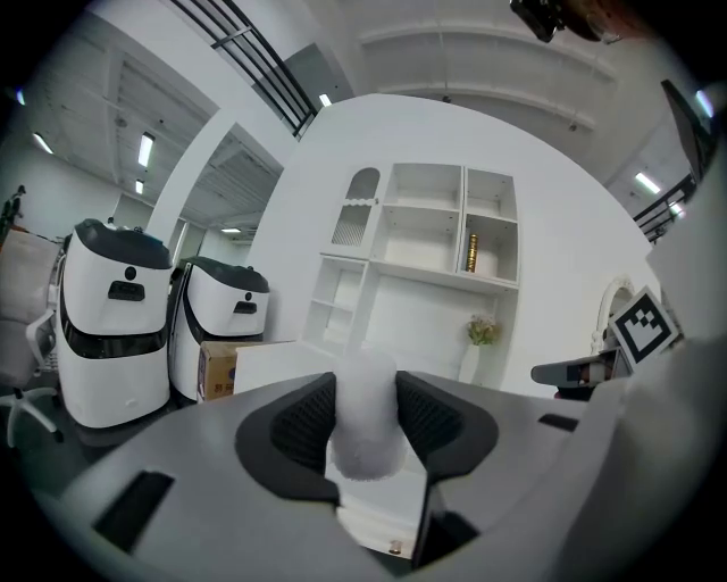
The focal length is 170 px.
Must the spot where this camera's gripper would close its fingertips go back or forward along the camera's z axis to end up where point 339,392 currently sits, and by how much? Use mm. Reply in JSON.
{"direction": "back", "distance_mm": 19}

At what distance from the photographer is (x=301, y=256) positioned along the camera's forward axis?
1310mm

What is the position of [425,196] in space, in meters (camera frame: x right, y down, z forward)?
(0.410, -0.634, 1.043)

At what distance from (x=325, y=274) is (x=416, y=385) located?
0.947 m

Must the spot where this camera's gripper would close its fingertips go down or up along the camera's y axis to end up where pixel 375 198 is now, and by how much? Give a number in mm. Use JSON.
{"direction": "up", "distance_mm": 548}

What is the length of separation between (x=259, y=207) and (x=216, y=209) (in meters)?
1.749

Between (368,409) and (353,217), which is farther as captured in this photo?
(353,217)

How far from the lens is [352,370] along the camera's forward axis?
9.5 centimetres

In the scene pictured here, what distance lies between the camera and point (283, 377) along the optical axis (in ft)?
1.612

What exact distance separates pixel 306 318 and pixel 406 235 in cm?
77.9

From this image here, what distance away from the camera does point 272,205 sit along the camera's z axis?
63.13 inches

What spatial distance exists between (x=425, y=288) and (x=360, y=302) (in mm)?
398

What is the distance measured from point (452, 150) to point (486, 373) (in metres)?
1.529

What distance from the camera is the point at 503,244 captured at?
0.774 metres

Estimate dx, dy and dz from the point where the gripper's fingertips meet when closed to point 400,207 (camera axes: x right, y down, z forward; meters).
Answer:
(0.179, -0.485, 0.730)

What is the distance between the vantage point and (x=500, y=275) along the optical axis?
778 millimetres

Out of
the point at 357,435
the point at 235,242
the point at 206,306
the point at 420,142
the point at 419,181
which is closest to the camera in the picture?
the point at 357,435

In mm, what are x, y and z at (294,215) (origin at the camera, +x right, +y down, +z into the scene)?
(-639, -678, 1433)

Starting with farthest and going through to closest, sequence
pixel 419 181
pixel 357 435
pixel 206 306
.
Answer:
pixel 419 181
pixel 206 306
pixel 357 435

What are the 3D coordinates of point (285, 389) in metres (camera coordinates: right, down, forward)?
(-0.038, 0.048, 0.071)

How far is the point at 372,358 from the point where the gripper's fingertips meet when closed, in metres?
0.016

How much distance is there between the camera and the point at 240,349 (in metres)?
0.569

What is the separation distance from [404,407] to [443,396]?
0.102 ft

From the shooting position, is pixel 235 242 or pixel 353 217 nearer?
pixel 353 217

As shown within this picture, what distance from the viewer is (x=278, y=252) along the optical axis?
55.64 inches

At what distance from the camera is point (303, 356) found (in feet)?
2.364

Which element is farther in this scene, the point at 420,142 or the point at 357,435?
the point at 420,142
